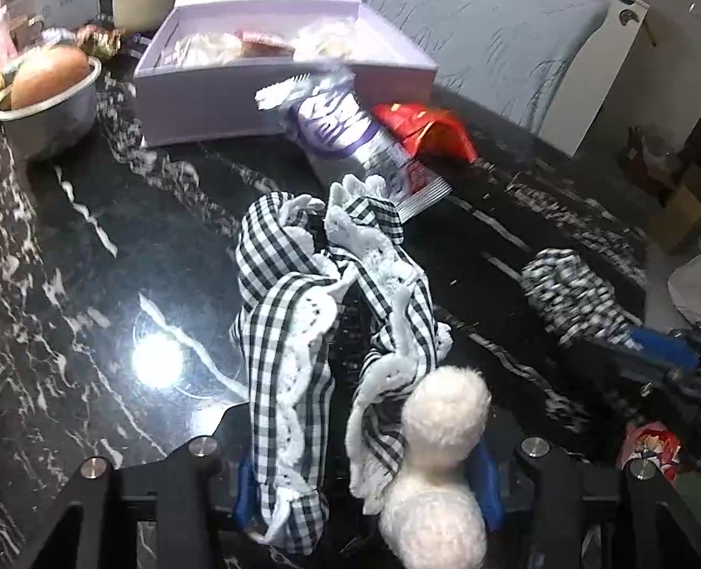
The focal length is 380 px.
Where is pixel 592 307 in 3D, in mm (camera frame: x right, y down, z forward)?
(102, 11, 139)

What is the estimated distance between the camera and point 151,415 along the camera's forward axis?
137 mm

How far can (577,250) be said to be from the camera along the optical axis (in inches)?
9.37

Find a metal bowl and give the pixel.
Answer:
[52,102]

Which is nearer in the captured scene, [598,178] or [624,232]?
[624,232]

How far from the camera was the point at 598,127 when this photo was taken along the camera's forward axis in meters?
2.002

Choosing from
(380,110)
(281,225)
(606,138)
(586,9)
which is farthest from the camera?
(606,138)

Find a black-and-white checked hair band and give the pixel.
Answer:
(298, 325)

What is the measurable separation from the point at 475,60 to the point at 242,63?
1.542ft

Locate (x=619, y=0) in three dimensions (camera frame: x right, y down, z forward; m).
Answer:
(0.994, -1.059, 0.853)

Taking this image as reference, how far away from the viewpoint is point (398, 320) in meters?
0.087

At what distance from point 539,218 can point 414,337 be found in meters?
0.215

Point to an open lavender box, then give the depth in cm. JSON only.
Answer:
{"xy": [279, 76], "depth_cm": 22.7}

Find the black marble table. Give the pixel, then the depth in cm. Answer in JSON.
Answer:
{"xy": [55, 258], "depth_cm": 17.2}

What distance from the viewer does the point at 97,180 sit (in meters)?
0.213

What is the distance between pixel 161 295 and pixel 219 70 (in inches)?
5.90

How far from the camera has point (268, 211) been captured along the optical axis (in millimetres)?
100

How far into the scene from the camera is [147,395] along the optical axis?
0.142 m

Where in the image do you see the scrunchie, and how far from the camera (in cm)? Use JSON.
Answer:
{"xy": [571, 295], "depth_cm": 14.5}

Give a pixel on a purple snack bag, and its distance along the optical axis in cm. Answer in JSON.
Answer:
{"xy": [354, 139], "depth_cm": 19.4}

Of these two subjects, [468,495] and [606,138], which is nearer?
[468,495]

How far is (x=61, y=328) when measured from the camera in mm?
150

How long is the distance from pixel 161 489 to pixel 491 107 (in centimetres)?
63.9
